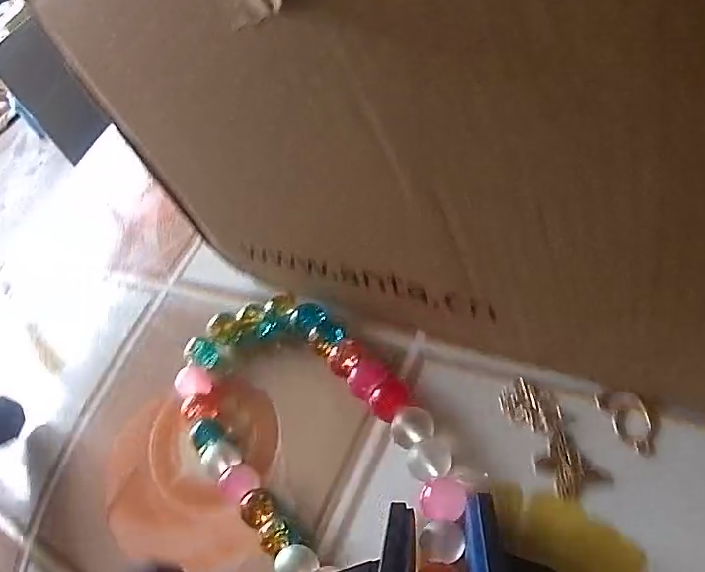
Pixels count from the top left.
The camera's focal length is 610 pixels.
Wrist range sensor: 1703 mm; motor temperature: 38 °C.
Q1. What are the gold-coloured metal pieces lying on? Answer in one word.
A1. Tiles

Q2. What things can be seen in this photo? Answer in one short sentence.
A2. There is a brown cardboard box, a loop of colourful beads, some small gold-coloured metal pieces, a tiled surface and the tips of a gripper.

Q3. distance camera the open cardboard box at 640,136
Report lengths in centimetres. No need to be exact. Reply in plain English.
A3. It's roughly 7 centimetres from the lens.

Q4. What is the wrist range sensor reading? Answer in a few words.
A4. 1703 mm

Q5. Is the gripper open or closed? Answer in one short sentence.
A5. The gripper is open, with a gap between its two jaws.

